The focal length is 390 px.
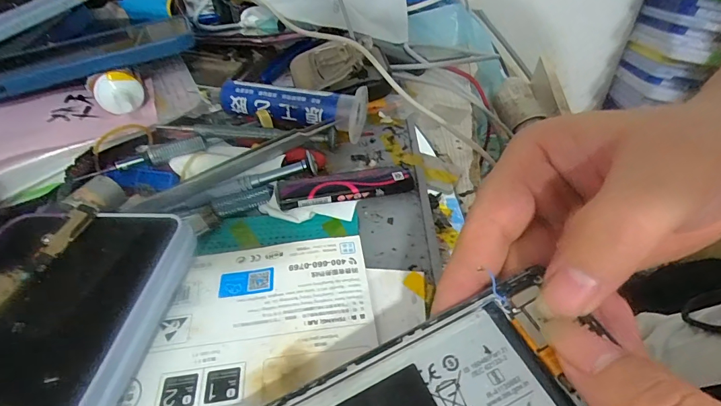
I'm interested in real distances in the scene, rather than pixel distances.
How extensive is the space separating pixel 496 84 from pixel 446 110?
0.094 metres

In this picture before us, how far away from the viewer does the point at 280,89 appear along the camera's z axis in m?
0.279

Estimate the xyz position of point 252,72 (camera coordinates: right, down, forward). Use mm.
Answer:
(-91, -111, 332)

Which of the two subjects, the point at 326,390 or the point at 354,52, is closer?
the point at 326,390

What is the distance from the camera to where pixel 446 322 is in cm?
13.7

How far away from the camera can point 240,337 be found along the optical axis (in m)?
0.165

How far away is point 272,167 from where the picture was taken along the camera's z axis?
0.251 meters

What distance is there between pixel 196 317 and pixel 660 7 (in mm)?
935

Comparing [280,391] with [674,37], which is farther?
[674,37]

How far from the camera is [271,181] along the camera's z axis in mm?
241

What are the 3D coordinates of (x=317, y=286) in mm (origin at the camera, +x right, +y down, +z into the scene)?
(-20, 39, 182)

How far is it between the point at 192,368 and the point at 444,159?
0.653 ft

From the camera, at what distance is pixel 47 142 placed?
249 millimetres

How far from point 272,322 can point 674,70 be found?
0.908 m

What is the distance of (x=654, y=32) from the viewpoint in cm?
76.0

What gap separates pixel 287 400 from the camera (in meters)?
0.131

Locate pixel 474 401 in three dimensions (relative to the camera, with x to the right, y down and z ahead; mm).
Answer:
(34, 60, 118)

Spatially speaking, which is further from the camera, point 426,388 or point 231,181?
point 231,181

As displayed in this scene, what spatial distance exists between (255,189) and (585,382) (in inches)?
7.47

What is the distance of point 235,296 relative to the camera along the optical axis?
0.180 meters

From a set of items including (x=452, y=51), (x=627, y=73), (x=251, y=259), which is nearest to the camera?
(x=251, y=259)

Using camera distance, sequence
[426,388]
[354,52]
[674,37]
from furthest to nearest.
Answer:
[674,37], [354,52], [426,388]

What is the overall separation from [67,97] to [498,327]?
32.3 centimetres
